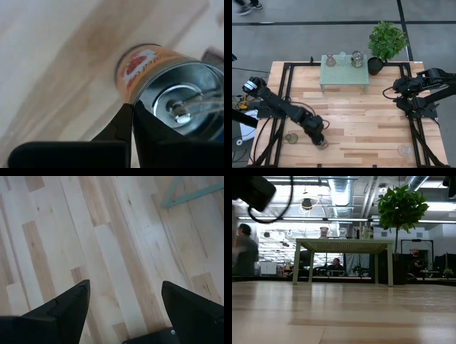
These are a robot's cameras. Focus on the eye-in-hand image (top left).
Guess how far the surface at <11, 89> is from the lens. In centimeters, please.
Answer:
Around 14.5 centimeters.
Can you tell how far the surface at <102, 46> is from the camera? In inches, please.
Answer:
Around 6.1 inches.
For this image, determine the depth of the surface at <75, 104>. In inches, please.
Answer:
Around 6.7 inches.
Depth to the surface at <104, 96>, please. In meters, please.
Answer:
Around 0.177 meters.
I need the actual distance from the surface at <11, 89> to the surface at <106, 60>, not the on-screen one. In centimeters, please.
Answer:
Around 9.5 centimeters.
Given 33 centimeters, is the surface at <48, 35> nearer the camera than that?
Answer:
Yes.
